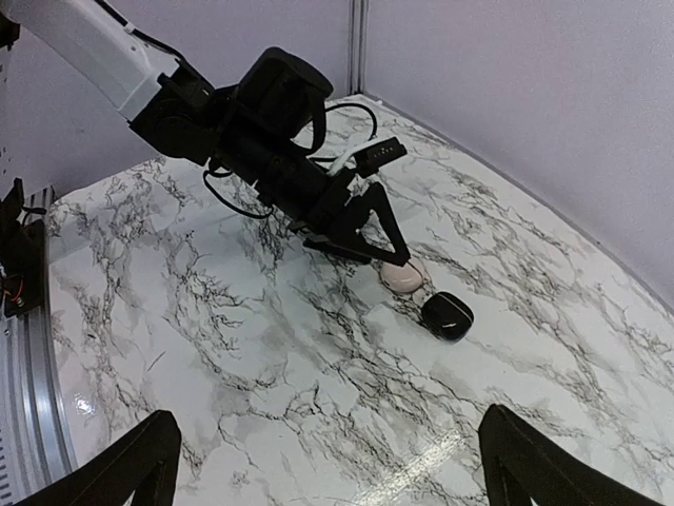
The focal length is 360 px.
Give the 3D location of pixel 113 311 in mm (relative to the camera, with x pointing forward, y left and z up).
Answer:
(375, 255, -72)

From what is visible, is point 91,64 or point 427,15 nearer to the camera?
point 91,64

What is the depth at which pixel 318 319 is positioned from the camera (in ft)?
1.227

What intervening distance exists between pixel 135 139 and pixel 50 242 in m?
0.274

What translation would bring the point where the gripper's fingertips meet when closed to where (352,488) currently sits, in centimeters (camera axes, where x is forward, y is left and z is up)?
(16.2, -1.9, -14.4)

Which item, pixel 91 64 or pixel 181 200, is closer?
pixel 91 64

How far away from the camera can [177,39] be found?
55.6 centimetres

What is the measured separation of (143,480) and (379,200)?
0.895 ft

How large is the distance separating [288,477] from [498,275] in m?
0.328

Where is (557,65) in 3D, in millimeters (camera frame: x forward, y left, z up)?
(421, -344, 277)

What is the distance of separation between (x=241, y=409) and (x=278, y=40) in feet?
2.278

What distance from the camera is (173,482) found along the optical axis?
0.085 metres

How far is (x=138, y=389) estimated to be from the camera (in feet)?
1.019

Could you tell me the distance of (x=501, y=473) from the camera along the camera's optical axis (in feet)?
0.262

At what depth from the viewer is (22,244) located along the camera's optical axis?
385 mm

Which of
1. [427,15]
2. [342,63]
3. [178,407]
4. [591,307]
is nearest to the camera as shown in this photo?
[178,407]

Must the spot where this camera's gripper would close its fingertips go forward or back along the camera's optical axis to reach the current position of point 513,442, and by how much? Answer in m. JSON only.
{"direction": "back", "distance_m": 0.018}

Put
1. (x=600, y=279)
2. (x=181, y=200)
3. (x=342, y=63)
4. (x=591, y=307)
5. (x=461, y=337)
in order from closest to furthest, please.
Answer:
(x=461, y=337) → (x=591, y=307) → (x=600, y=279) → (x=181, y=200) → (x=342, y=63)

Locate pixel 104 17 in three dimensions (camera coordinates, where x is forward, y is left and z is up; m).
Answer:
(0.223, 0.190, 0.198)

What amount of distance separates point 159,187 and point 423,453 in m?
0.527

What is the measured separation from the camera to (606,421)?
274 millimetres

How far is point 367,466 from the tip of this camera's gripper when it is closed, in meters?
0.221

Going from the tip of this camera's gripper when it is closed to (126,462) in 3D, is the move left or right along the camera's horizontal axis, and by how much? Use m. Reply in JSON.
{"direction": "left", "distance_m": 0.048}

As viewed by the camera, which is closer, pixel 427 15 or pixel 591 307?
pixel 591 307

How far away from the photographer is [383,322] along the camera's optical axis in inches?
14.68

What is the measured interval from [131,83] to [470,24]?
21.61 inches

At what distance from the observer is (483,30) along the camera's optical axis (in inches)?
19.58
